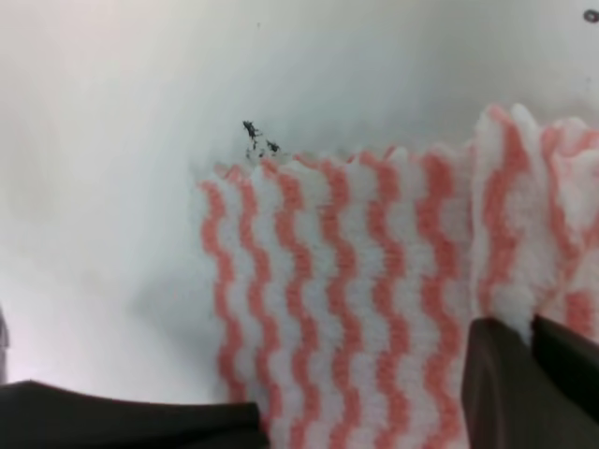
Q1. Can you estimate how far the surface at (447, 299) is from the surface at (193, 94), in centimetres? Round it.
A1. 11 centimetres

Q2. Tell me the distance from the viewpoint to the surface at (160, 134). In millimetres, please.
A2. 199 millimetres

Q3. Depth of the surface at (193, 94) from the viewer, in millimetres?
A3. 191 millimetres

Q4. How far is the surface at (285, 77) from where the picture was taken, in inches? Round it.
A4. 7 inches

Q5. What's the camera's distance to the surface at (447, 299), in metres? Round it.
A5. 0.14 metres

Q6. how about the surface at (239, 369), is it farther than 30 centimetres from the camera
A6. nope

